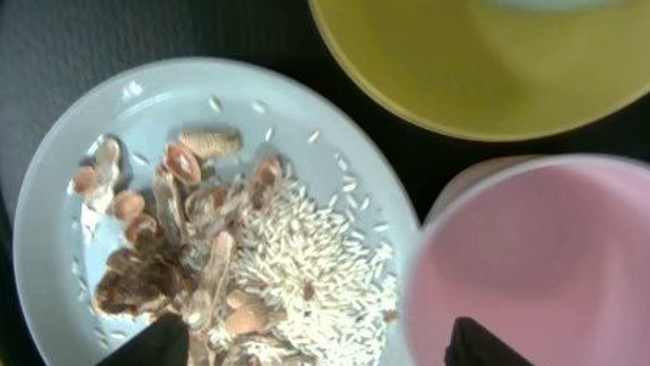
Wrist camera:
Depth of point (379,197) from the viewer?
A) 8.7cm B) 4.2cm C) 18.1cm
C) 18.1cm
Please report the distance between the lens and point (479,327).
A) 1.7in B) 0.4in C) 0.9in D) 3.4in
D) 3.4in
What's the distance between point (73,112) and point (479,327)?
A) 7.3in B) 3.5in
A) 7.3in
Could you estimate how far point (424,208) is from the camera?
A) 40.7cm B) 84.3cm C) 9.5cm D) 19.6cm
D) 19.6cm
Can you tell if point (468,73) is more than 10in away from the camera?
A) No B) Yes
A) No
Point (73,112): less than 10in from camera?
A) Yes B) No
A) Yes
